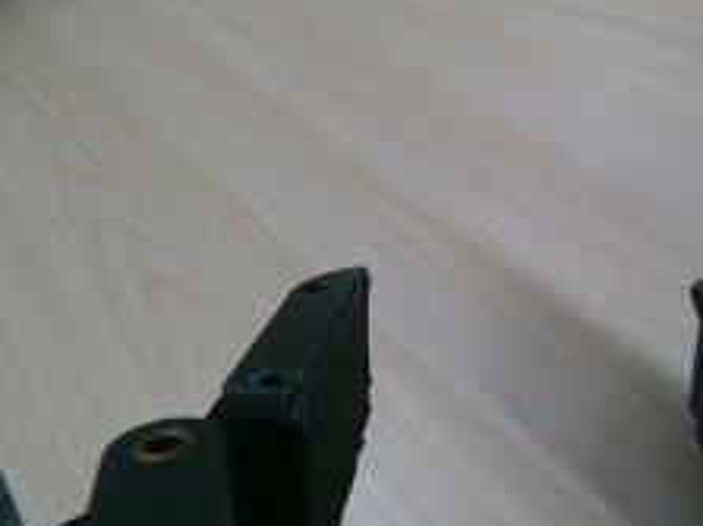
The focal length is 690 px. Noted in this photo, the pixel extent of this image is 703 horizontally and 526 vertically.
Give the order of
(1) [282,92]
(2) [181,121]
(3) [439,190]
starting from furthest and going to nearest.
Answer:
(2) [181,121]
(1) [282,92]
(3) [439,190]

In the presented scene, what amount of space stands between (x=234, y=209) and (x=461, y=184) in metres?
0.075

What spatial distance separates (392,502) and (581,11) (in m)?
0.125

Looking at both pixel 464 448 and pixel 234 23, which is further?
pixel 234 23

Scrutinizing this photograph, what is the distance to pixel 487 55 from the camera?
17.7cm

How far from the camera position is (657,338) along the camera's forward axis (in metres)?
0.124

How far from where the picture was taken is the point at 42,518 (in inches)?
7.95

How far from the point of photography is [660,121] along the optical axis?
0.141 meters

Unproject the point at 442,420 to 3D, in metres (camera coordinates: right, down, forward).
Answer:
(0.019, 0.033, 0.144)

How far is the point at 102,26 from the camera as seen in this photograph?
0.306 m

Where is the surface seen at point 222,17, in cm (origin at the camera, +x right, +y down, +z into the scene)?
(-4.5, -8.8, 25.6)

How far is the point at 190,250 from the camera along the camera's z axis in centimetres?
21.3

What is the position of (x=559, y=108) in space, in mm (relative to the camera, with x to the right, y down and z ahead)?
(49, -37, 157)

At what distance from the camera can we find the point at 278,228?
195 mm

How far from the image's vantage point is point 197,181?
0.226 m

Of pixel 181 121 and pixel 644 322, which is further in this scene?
pixel 181 121

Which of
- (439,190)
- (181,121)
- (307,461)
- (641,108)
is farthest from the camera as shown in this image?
(181,121)

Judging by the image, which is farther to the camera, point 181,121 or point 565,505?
point 181,121

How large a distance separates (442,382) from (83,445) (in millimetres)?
113

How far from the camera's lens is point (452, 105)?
17.7cm

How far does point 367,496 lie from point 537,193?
0.076 metres

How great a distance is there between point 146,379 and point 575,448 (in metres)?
0.124
